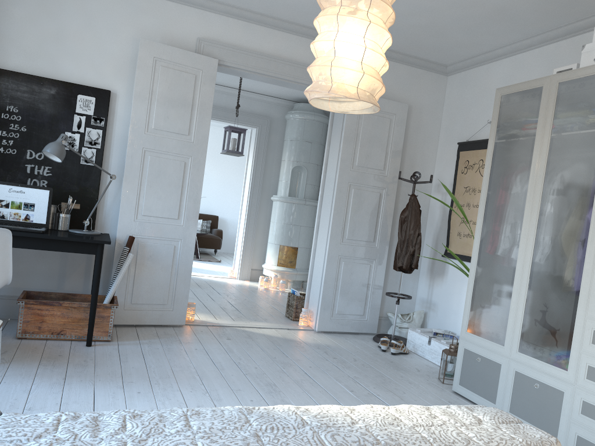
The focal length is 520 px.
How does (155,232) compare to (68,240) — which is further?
(155,232)

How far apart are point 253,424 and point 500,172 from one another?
18.7ft

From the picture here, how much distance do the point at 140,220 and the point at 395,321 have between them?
2554 millimetres

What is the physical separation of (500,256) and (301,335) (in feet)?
8.45

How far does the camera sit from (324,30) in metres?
2.07

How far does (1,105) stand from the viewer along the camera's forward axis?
390 centimetres

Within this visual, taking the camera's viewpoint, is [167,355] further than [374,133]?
No

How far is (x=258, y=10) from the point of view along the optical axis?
14.6 ft

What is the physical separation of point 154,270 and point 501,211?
3922mm

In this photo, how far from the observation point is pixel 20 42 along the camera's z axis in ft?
13.0

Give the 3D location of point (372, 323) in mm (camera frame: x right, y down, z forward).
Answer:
(754, 922, 5201)

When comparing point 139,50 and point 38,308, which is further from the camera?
point 139,50

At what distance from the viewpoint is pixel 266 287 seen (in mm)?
7222

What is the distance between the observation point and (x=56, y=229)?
3.88 meters

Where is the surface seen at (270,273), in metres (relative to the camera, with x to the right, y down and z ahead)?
(-0.40, 0.61, 7.59)

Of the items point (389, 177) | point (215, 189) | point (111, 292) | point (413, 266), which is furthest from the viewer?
point (215, 189)

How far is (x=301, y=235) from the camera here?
7.52 metres

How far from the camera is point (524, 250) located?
3.22 meters

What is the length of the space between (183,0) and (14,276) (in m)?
2.64

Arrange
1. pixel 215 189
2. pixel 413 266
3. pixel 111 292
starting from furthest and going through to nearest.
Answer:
pixel 215 189
pixel 413 266
pixel 111 292

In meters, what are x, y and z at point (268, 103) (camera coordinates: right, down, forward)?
(-0.45, -1.97, 7.83)

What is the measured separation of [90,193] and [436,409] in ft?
11.4

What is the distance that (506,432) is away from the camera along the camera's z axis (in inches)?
56.6
